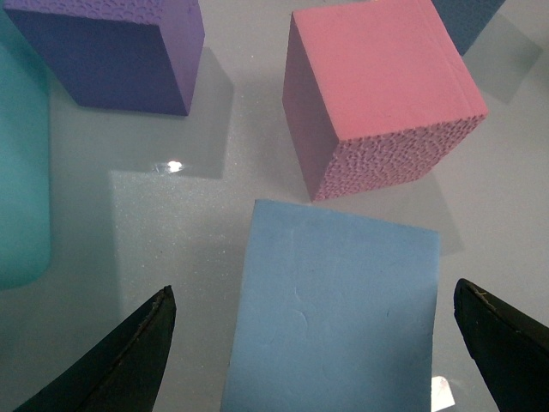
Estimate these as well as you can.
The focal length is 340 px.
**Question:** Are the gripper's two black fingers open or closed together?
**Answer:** The gripper's fingers are open, with a gap between them.

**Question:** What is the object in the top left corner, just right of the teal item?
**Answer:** It is a purple block with a darker side face.

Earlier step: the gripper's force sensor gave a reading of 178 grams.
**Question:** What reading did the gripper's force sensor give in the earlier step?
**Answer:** The force sensor gave a reading of 178 grams.

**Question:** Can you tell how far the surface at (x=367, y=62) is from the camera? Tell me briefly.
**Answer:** The depth is 12.8 cm.

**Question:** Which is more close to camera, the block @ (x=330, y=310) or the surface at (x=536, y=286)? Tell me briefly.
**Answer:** Looks like the block @ (x=330, y=310).

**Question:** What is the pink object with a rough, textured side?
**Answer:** A pink block

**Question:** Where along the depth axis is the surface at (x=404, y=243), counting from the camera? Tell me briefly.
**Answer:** Somewhere near 10.3 cm.

